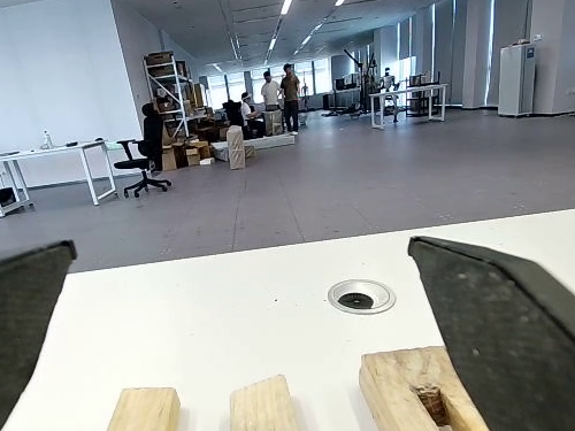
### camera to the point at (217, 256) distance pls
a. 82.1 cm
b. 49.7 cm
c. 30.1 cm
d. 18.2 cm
b. 49.7 cm

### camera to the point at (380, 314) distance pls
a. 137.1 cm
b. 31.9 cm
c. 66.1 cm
b. 31.9 cm

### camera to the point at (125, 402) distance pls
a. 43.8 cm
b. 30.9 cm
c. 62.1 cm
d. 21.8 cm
d. 21.8 cm

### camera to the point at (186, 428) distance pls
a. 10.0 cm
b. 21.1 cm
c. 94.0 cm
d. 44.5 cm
b. 21.1 cm

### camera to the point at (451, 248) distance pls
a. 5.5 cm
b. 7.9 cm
b. 7.9 cm

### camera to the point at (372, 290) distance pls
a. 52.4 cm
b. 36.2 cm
b. 36.2 cm

